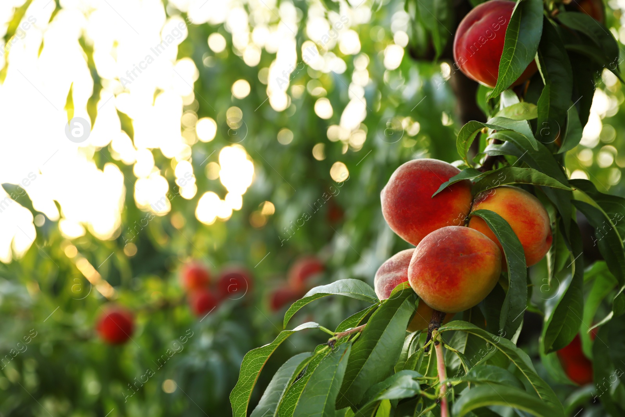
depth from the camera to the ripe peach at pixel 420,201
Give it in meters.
0.512 m
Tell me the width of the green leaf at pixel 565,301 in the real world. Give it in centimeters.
2.8 cm
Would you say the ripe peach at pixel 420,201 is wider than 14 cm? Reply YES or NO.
NO
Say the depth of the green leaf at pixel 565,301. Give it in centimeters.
51.9 cm
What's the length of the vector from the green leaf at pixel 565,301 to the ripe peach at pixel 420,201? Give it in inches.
5.3 in
